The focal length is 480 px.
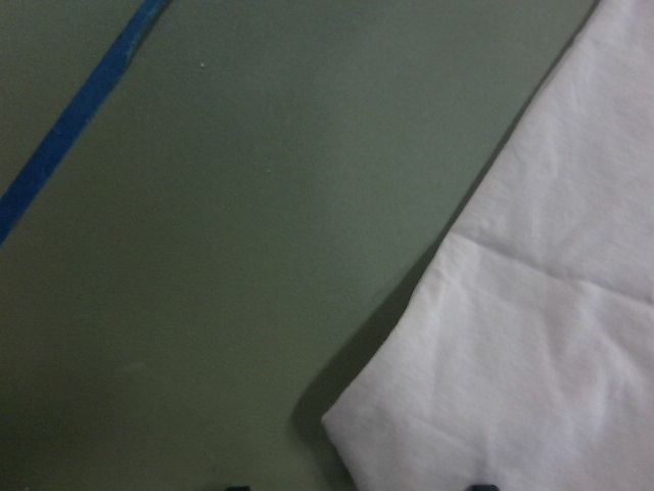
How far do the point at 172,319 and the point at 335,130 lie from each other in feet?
0.28

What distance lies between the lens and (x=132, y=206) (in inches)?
6.45

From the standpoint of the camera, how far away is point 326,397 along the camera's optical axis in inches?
6.10

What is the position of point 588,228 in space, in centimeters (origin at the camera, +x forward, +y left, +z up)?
(15.9, -8.7, 0.7)

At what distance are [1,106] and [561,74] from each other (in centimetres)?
19.8

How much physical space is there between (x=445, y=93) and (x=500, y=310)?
3.02 inches

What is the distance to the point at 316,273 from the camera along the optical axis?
16.0 centimetres

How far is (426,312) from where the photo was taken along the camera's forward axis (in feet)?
0.52

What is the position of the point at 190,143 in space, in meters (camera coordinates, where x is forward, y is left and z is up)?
(0.166, 0.048, 0.037)

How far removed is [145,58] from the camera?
170 mm

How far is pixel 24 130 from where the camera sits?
0.550 feet

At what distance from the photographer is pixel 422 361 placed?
15.5cm

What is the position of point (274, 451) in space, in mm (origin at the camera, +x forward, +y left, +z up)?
(153, 17, -65)

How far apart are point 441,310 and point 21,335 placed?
0.14 meters

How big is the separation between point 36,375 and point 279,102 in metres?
0.12

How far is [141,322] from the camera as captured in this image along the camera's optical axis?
0.522ft

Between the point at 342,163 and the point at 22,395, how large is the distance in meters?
0.13

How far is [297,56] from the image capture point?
0.555 feet
